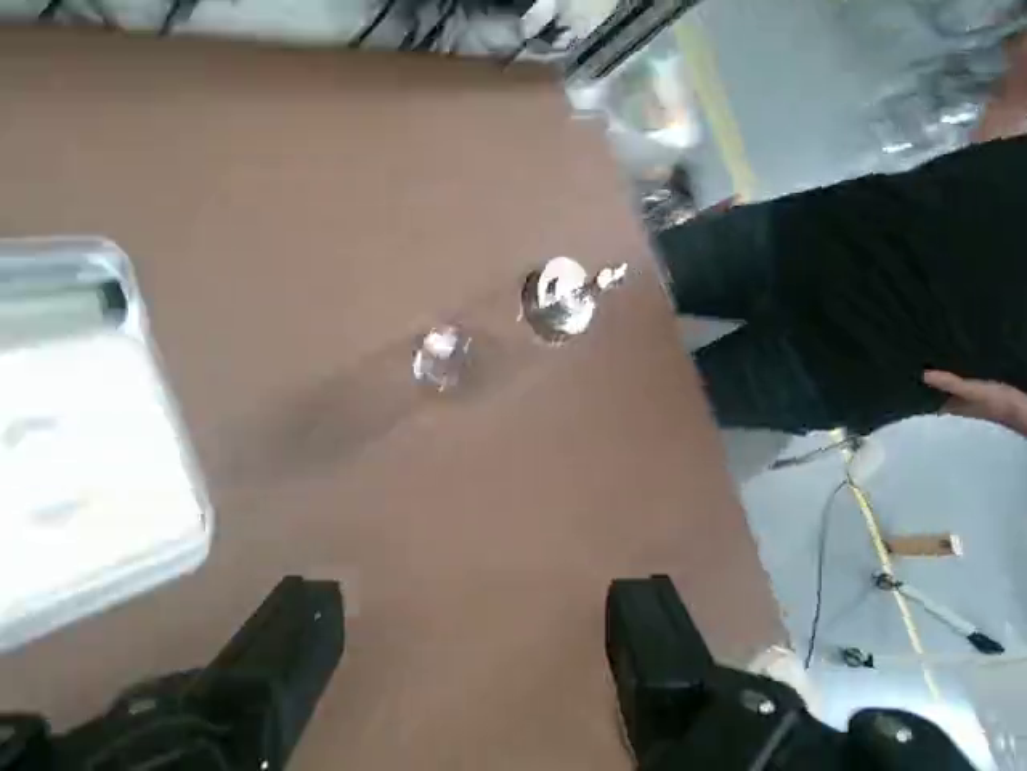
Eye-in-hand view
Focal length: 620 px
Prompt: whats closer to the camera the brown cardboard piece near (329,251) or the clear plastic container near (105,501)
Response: The clear plastic container.

